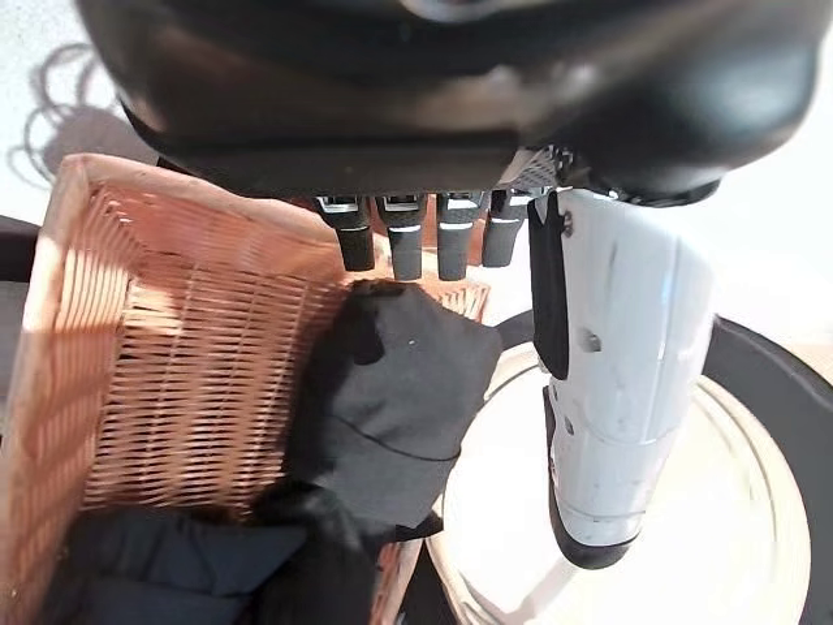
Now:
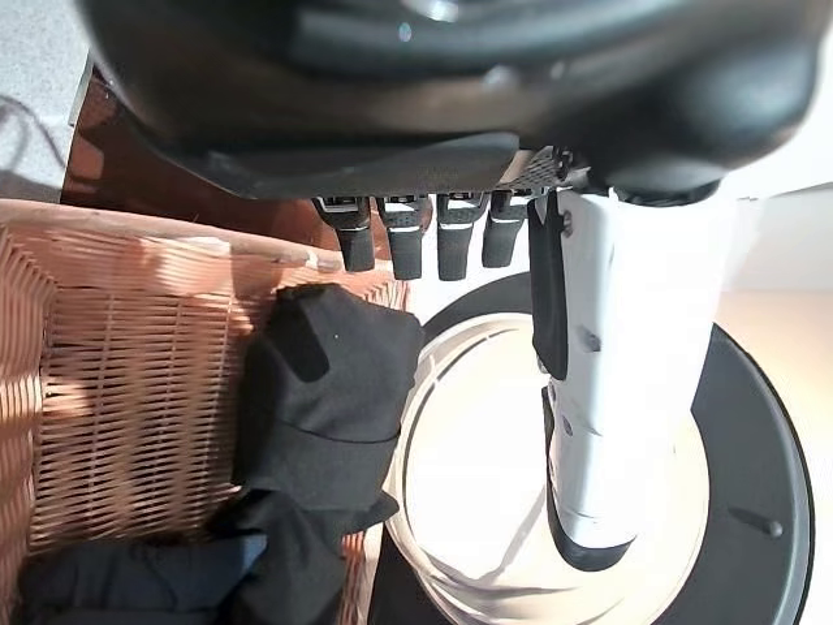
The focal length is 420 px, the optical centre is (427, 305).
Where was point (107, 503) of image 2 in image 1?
[161, 469]
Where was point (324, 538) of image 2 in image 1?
[364, 544]
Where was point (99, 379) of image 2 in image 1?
[172, 347]
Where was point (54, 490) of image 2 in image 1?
[113, 449]
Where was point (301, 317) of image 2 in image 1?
[376, 314]
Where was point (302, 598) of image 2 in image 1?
[334, 602]
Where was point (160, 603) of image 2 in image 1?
[198, 583]
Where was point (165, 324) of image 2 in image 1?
[242, 301]
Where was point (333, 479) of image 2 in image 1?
[385, 491]
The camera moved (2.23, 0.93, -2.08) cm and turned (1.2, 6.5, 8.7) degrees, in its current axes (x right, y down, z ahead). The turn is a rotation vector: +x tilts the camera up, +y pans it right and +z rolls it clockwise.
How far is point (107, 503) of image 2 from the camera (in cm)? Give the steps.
Match in image 1: (161, 469)
Lens distortion: small
With the camera's turn undone = (161, 469) rotated by (-1.2, -6.5, -8.7) degrees = (118, 539)
Parallax in y = 539 - 503 = 36 px
Pixels from centre = 539 - 305 = 234 px
Depth = (focal length × move down - pixels from centre × move ahead) / parallax = (420 × 0.93 - 234 × (-2.08)) / 36 = (390.6 - (-486.72)) / 36 = 877.32 / 36 = 24.4 cm
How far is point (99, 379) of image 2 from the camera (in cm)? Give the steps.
Match in image 1: (172, 347)
Lens distortion: small
With the camera's turn undone = (172, 347) rotated by (-1.2, -6.5, -8.7) degrees = (112, 405)
Parallax in y = 405 - 379 = 26 px
Pixels from centre = 405 - 305 = 100 px
Depth = (focal length × move down - pixels from centre × move ahead) / parallax = (420 × 0.93 - 100 × (-2.08)) / 26 = (390.6 - (-208)) / 26 = 598.6 / 26 = 23.0 cm
